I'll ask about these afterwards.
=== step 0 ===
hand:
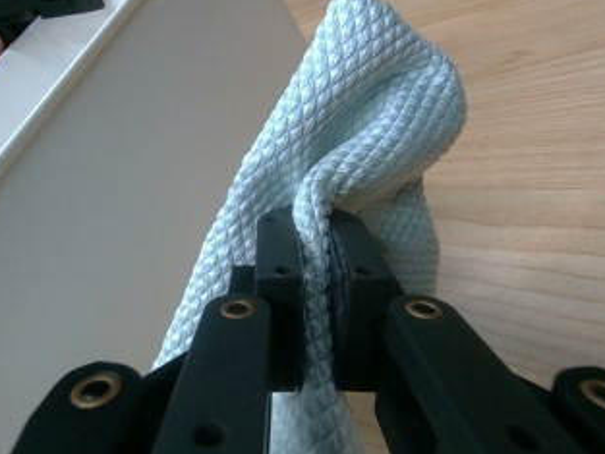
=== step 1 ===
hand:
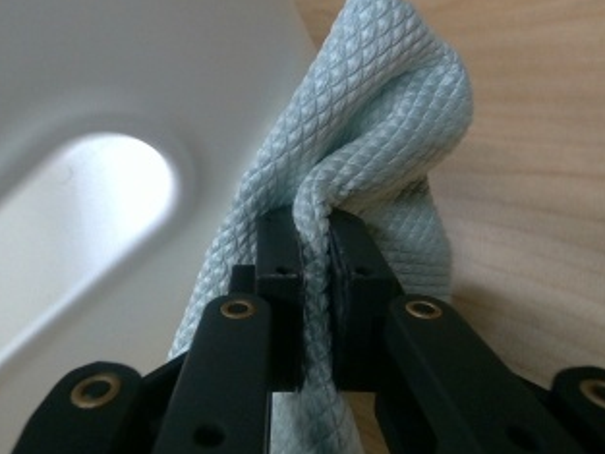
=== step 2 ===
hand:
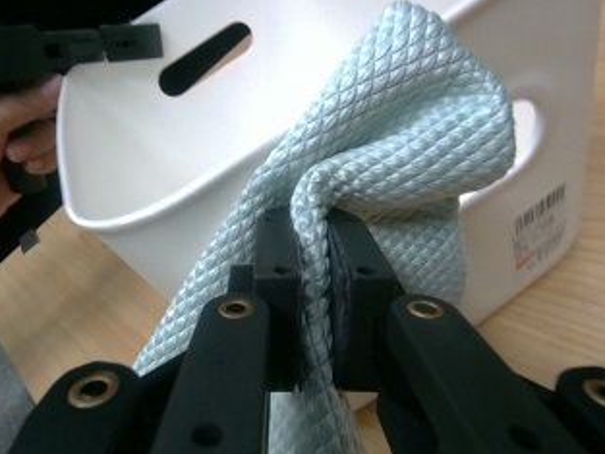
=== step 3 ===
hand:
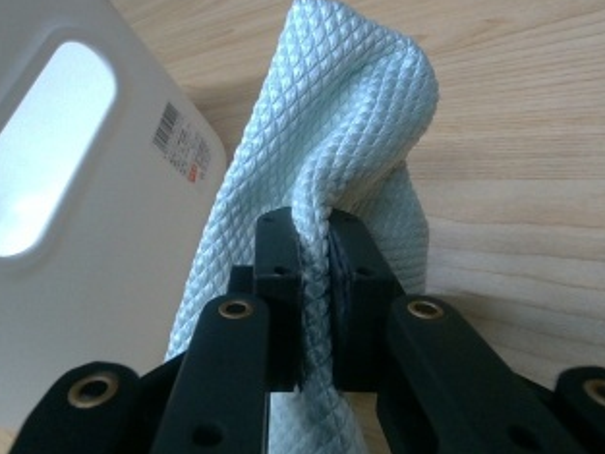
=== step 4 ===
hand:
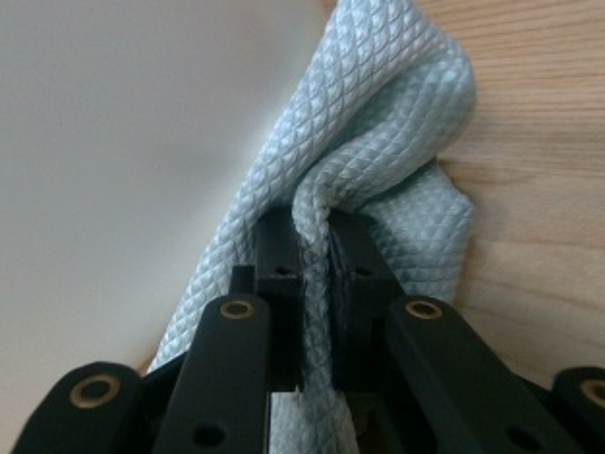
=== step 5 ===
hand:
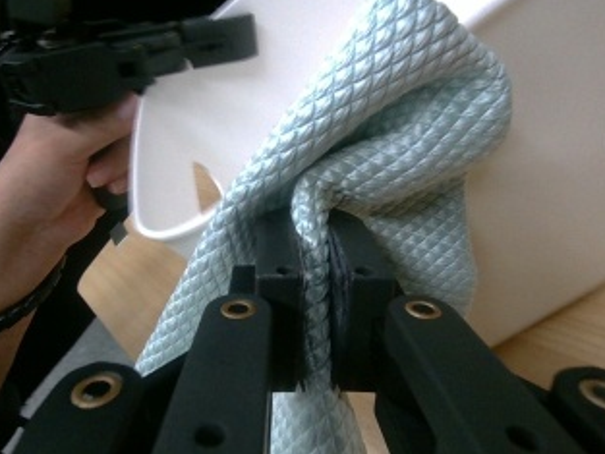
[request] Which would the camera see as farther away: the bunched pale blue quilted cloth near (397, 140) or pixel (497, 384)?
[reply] bunched pale blue quilted cloth near (397, 140)
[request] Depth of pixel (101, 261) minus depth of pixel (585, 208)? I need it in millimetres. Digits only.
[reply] 329
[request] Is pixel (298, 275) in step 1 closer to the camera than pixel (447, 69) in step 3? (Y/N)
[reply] Y
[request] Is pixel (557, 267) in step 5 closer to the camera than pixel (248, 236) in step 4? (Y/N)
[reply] N
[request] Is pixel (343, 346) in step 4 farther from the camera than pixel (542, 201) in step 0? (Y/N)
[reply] N
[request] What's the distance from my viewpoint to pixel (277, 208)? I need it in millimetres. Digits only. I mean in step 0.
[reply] 101
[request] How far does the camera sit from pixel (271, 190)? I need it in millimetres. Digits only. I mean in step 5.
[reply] 95
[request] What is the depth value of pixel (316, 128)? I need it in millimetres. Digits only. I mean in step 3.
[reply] 100
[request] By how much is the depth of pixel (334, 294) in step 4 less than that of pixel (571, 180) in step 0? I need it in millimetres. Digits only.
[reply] 103
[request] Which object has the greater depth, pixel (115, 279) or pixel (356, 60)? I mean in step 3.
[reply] pixel (115, 279)
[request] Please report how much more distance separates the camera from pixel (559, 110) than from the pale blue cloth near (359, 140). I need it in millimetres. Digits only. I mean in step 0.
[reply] 109
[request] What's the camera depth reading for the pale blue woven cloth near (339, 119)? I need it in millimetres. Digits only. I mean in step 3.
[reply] 100
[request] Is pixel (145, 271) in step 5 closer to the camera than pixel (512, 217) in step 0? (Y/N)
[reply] N
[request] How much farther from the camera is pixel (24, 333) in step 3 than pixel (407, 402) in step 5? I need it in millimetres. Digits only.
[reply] 74
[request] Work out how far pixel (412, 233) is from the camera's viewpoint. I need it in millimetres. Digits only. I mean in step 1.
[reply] 116
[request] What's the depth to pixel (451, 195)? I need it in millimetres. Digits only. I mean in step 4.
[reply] 95
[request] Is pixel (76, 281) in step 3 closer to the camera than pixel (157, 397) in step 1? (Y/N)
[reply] N
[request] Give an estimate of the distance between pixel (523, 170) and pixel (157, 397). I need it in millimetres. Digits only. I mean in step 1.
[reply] 142
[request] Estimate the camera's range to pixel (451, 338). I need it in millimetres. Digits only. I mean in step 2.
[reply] 65
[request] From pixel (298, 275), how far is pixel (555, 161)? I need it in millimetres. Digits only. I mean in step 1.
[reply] 119
